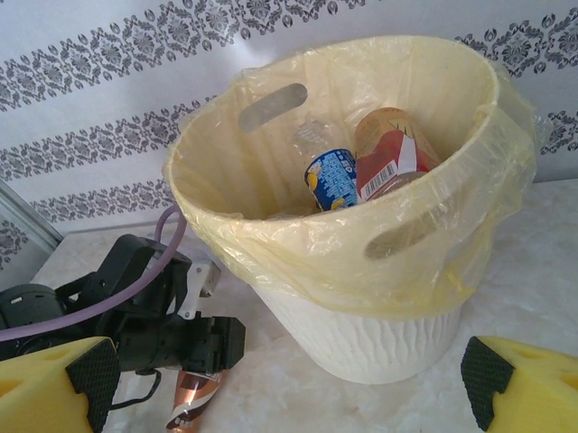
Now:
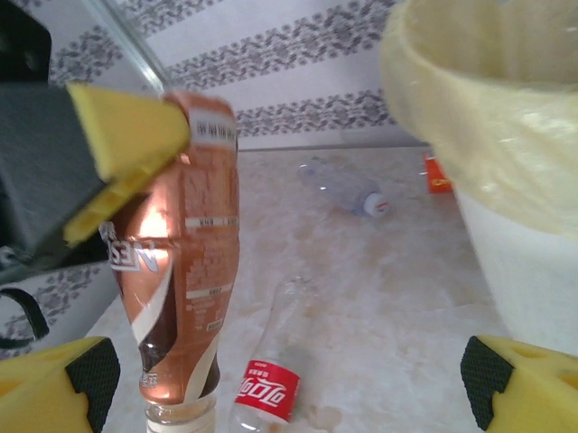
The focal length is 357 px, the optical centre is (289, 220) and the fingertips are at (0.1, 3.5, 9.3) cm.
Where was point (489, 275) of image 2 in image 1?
[282, 319]
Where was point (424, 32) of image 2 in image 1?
[190, 162]
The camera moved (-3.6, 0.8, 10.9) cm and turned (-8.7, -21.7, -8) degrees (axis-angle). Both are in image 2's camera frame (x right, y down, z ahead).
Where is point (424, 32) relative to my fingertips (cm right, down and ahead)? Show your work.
Match in image 1: (190, 162)
Lens distortion: small
Without the rotation = (190, 162) rotated by (8.7, 21.7, 8) degrees = (339, 102)
Disparity in x = 339 - 424 = -85 px
Pixels from centre = 339 - 289 = 50 px
Depth = (focal length * move right - pixels from centre * move ahead) / disparity = (357 * (-3.6) - 50 * 10.9) / (-85) = (-1285.2 - 545) / (-85) = -1830.2 / (-85) = 21.5 cm
Right of the camera ~ 8.3 cm
Down from the camera ~ -11.5 cm
From the fingertips = (right, down, depth) - fingertips = (8.3, -11.5, 21.5) - (0.1, 3.5, 9.3) = (8.2, -15.0, 12.2) cm
Would the fingertips close on that exact spot? no
